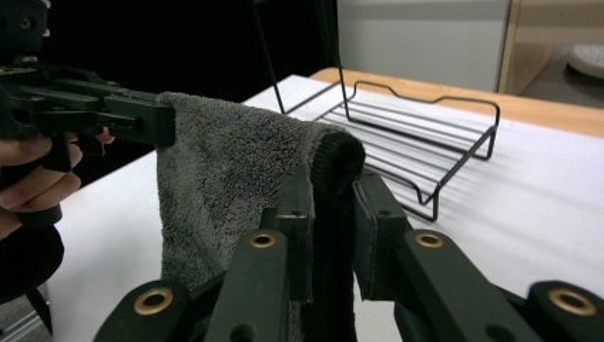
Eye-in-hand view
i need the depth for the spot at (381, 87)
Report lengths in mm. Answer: 558 millimetres
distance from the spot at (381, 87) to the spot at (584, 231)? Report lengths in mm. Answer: 382 millimetres
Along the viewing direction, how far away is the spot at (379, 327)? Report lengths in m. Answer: 0.220 metres
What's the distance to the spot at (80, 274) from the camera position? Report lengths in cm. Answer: 33.3 centimetres
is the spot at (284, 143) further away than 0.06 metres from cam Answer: Yes
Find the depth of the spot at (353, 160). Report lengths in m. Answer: 0.100 metres
